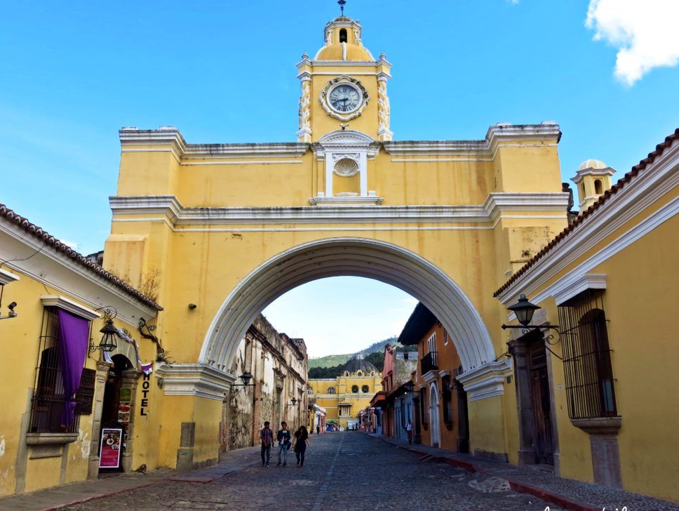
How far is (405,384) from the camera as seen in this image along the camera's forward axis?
103 feet

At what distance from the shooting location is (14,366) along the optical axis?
26.2 ft

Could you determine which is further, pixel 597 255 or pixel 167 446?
pixel 167 446

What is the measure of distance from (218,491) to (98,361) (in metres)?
3.08

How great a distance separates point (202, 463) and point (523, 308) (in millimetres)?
8392

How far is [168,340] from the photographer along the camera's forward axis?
14028 mm

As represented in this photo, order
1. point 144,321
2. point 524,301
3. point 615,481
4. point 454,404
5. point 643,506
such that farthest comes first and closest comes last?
point 454,404, point 144,321, point 524,301, point 615,481, point 643,506

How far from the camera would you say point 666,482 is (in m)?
6.62

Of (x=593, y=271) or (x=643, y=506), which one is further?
(x=593, y=271)

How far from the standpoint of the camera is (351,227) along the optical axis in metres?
14.7

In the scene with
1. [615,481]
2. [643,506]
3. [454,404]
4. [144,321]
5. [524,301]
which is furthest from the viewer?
[454,404]

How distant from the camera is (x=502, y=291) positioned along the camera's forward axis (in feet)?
42.8

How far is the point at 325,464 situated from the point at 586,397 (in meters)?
8.80

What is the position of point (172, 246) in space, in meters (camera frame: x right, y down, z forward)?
(-4.01, -0.21, 14.70)

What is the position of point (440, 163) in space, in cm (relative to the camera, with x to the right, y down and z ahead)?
(248, -226, 1520)

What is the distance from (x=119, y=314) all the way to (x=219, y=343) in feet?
11.5

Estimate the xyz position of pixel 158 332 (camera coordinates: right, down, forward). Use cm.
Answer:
(-401, 170, 1357)

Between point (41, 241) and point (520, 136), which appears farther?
point (520, 136)

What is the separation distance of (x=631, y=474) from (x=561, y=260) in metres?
3.32

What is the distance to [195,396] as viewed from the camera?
13536 mm

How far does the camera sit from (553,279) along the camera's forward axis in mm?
9989

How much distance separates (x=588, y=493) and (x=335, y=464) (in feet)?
30.1

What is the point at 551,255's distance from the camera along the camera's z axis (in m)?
9.65
